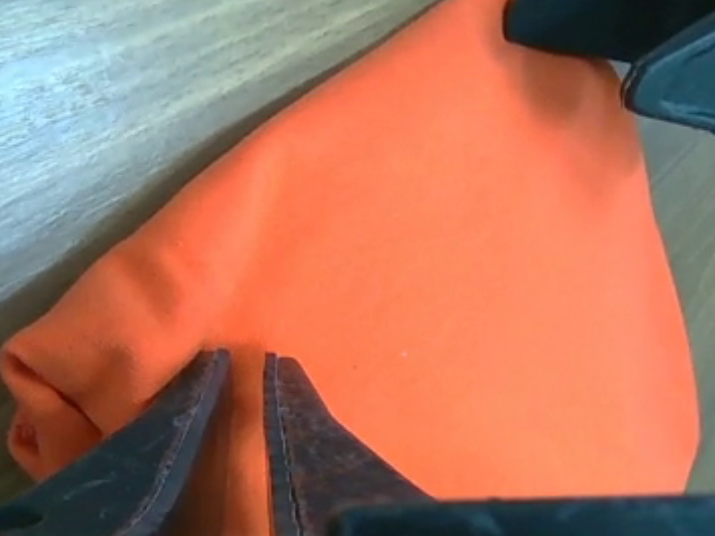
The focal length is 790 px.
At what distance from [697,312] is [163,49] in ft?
1.093

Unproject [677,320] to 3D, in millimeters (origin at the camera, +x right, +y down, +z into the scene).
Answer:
(123, 20, 318)

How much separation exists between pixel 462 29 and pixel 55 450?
0.525 ft

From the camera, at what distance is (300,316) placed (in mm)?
172

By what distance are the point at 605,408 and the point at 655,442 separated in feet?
0.131

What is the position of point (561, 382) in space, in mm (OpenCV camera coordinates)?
(63, 36, 253)

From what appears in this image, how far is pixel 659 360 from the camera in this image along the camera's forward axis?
0.305m

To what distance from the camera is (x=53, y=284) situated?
0.443 ft

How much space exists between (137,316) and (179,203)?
27 millimetres

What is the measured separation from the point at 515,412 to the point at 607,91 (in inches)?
4.67

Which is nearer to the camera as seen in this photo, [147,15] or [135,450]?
[135,450]

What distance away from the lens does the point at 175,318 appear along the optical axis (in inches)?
5.43

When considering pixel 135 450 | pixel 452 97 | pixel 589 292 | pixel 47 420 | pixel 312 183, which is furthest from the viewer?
pixel 589 292

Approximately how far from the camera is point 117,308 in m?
0.132

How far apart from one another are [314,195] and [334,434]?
8.7 cm

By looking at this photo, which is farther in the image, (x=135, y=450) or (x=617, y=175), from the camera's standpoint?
(x=617, y=175)

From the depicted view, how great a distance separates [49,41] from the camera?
13.4cm

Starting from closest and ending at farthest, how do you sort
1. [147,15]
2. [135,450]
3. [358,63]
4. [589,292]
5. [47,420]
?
[135,450] → [47,420] → [147,15] → [358,63] → [589,292]

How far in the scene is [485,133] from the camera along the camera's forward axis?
229mm

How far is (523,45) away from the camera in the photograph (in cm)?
24.6

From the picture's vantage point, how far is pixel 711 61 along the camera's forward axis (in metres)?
0.205

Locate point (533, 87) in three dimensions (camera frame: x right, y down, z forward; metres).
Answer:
(0.053, -0.055, 0.249)
